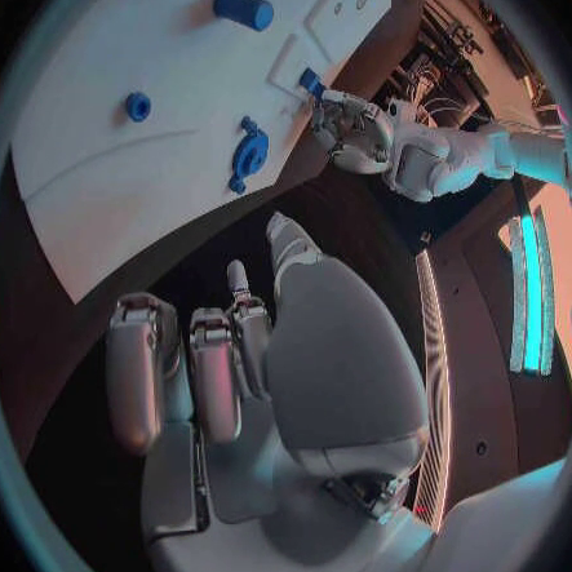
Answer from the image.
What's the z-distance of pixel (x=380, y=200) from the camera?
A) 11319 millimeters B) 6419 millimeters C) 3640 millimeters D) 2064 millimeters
D
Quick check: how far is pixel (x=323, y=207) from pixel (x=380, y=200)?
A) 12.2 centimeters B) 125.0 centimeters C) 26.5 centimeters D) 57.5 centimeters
B
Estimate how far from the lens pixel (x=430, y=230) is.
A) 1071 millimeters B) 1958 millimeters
B
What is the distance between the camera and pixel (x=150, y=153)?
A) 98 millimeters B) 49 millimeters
A
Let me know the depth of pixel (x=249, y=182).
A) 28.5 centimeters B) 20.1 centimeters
A
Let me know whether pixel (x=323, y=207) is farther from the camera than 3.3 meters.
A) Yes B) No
B
